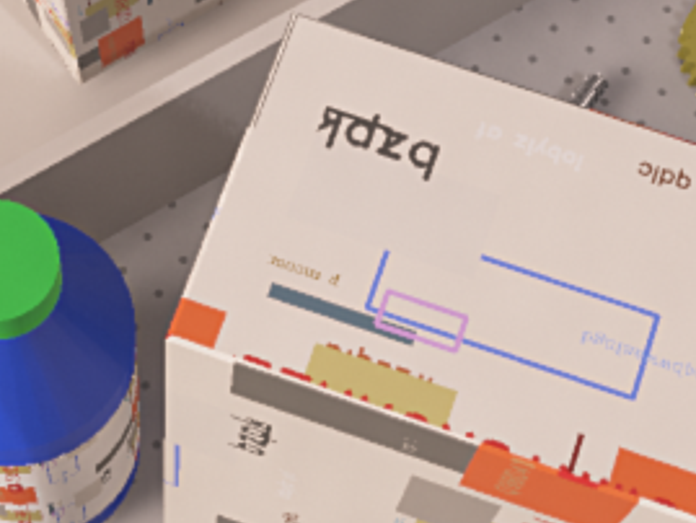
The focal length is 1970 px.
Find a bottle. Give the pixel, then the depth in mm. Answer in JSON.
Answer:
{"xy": [19, 374], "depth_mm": 468}

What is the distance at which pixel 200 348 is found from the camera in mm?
296

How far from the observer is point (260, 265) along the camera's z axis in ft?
0.990

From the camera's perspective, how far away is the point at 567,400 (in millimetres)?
298

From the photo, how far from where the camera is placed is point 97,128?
552 mm

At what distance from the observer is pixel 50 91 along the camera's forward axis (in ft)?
2.080
